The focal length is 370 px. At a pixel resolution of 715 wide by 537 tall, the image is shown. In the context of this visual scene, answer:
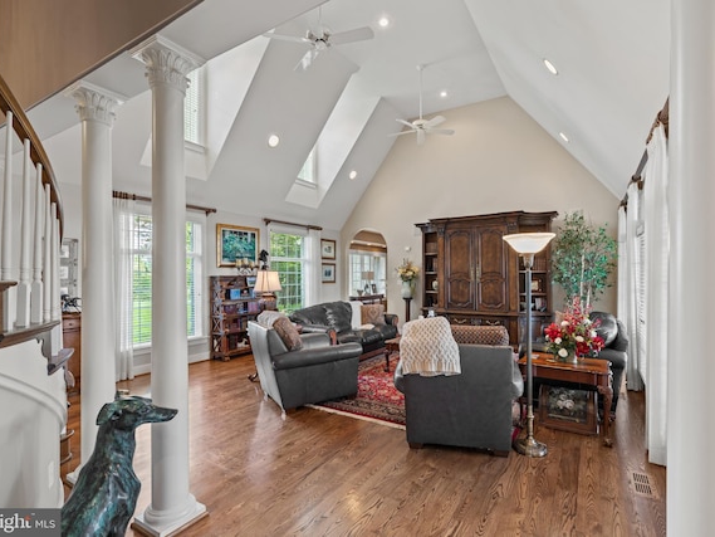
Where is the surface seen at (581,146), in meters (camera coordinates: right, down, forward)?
(3.24, -1.76, 5.20)

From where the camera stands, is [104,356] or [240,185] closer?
[104,356]

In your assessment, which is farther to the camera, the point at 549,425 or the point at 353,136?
the point at 353,136

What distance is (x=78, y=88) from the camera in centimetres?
263

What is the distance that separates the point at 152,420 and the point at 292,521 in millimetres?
1083

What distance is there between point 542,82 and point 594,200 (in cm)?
306

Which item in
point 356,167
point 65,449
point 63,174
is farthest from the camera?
point 356,167

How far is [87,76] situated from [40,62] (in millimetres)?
658

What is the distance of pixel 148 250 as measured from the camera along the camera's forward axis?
589 centimetres

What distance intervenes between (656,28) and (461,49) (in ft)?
13.6

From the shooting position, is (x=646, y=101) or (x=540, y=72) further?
(x=540, y=72)

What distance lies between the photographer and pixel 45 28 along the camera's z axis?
8.83ft

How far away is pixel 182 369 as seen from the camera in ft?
7.46

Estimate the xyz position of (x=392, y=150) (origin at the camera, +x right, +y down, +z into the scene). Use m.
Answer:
(0.82, -2.69, 8.43)

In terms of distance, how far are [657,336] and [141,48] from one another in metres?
3.93

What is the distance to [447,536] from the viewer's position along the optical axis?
202cm

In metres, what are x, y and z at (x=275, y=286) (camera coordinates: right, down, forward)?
(-1.31, 0.28, 6.07)

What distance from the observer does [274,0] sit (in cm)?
183

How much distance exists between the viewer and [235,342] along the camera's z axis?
677 cm

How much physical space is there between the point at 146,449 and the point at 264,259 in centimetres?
424

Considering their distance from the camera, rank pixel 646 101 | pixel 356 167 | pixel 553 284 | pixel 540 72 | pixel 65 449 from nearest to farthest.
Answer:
pixel 646 101 → pixel 65 449 → pixel 540 72 → pixel 553 284 → pixel 356 167

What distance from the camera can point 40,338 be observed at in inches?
78.9

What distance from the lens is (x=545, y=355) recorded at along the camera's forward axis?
144 inches
